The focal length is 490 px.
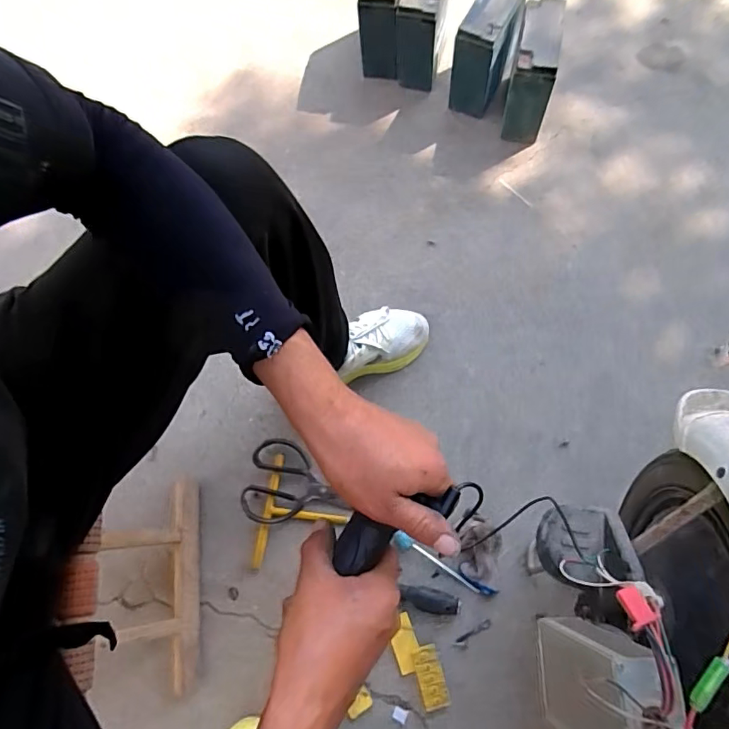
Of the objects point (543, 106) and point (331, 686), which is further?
point (543, 106)

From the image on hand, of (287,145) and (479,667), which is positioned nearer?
(479,667)

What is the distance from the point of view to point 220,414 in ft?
2.743

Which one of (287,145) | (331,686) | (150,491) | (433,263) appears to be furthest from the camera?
(287,145)

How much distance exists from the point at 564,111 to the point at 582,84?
90 millimetres

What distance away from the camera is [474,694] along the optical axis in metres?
0.672

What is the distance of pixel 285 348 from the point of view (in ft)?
1.052

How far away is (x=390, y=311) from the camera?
0.852 metres

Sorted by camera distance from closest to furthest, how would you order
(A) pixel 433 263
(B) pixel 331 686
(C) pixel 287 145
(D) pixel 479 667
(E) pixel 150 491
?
1. (B) pixel 331 686
2. (D) pixel 479 667
3. (E) pixel 150 491
4. (A) pixel 433 263
5. (C) pixel 287 145

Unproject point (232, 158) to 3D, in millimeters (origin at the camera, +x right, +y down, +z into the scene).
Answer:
(-108, -169, 416)

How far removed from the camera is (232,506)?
0.803 m

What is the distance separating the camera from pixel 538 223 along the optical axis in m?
0.955

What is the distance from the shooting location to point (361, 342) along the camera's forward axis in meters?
0.780

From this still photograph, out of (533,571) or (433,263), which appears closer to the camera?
(533,571)

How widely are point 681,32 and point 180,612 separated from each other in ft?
5.123

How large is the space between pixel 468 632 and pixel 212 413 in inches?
20.86

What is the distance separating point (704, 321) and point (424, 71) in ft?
2.464

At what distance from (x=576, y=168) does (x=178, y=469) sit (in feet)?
3.125

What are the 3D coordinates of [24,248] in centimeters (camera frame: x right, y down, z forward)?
(-59.1, -20.1, 89.1)

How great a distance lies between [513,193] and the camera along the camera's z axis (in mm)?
981

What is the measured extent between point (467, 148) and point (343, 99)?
0.291m

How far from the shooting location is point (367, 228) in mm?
960

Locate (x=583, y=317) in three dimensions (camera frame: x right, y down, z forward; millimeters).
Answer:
(399, -84, 881)
